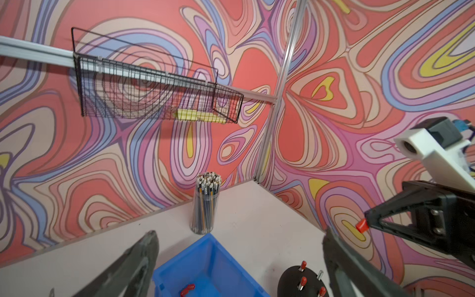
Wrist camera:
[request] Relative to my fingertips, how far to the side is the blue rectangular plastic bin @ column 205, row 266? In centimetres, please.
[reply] left 9.0
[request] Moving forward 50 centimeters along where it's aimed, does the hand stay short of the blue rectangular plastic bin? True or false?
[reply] False
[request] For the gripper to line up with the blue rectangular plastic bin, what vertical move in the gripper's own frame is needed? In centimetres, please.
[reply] down 38.9
